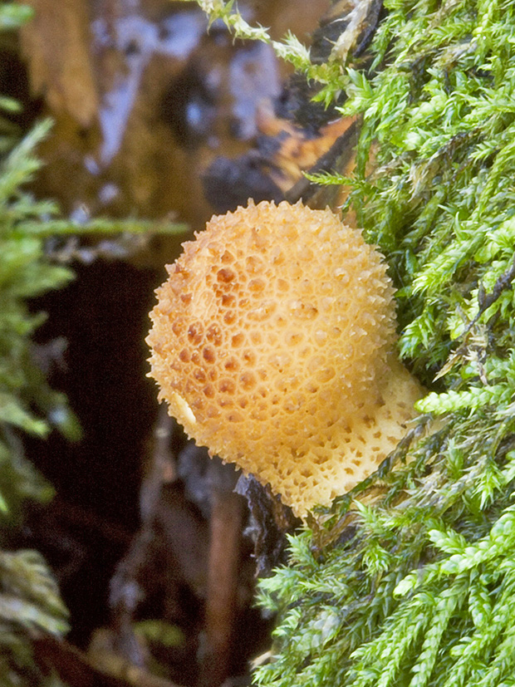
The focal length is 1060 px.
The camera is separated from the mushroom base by 120 millimetres.
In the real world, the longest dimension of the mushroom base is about 20 millimetres.
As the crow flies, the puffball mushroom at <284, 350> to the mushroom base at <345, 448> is 16 millimetres.
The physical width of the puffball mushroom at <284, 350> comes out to 27 millimetres.
